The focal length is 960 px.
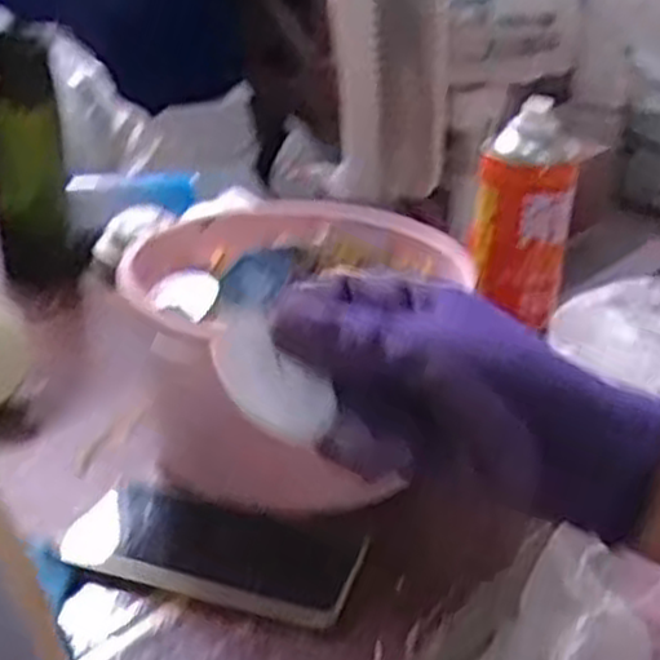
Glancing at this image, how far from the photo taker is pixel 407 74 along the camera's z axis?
3.440 ft

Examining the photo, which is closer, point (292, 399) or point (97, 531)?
point (292, 399)

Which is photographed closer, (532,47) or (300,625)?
(300,625)

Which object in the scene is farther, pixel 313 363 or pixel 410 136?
pixel 410 136

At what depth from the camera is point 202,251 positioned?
687mm

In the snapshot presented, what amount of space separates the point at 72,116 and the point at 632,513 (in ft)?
4.031

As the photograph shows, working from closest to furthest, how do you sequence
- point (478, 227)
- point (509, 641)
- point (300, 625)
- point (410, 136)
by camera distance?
point (300, 625) → point (509, 641) → point (478, 227) → point (410, 136)

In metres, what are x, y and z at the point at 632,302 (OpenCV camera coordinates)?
(0.479, -0.043, 1.499)

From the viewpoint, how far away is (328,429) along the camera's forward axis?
347mm

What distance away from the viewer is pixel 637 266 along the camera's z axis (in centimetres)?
259.2

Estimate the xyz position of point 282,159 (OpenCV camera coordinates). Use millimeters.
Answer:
(-122, -441, 2504)

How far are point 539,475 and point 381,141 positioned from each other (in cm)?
83.3

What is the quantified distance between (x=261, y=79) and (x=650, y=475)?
8.355ft

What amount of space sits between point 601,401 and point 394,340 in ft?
0.260

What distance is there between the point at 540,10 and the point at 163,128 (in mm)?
1827

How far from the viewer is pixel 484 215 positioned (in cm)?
66.1

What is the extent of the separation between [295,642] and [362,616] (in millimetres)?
40

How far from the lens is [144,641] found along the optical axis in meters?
0.510

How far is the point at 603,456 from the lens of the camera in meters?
0.348

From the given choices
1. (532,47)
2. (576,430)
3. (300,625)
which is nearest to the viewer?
(576,430)

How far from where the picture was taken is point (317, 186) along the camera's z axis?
94.63 inches

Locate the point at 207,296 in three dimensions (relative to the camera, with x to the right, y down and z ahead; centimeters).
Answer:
(-8.0, -2.2, 63.7)

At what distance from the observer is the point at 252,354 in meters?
0.349
